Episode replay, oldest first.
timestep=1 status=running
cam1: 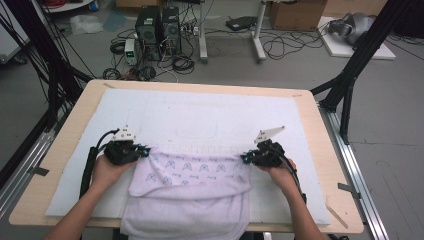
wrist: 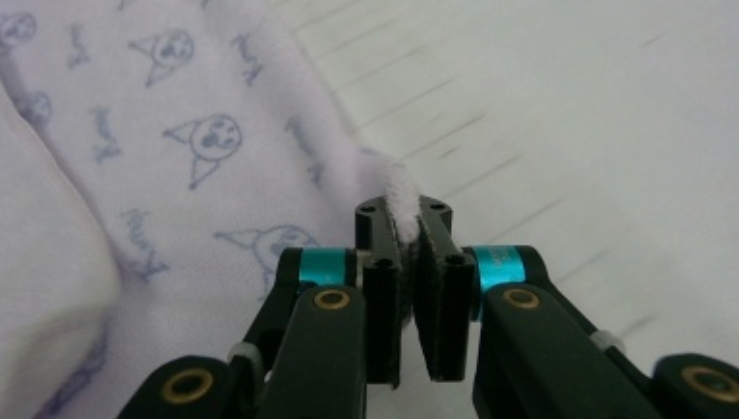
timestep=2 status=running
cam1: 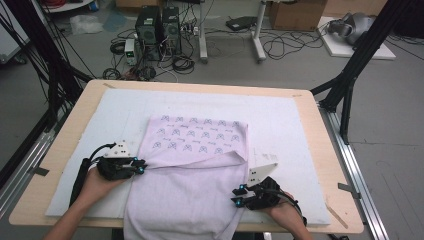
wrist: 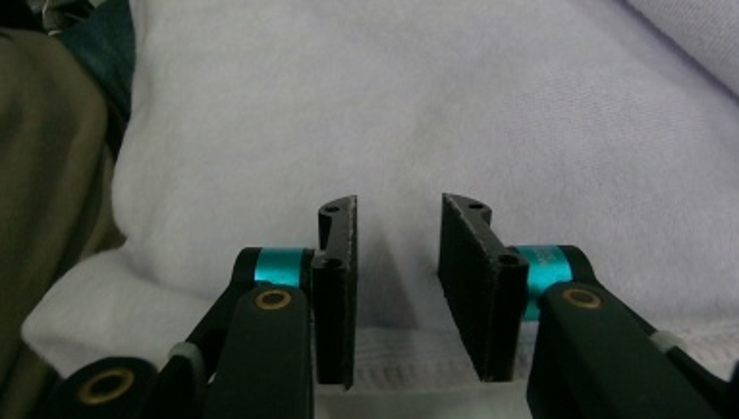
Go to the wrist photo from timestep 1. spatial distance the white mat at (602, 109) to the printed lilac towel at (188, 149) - 148 mm
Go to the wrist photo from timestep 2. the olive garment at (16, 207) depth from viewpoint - 191 mm
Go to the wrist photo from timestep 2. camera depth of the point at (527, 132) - 151 mm
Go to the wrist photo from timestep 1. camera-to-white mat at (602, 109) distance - 144 mm
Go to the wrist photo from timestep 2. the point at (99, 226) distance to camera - 220 mm
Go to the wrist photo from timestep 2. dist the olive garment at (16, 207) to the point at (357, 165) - 169 mm
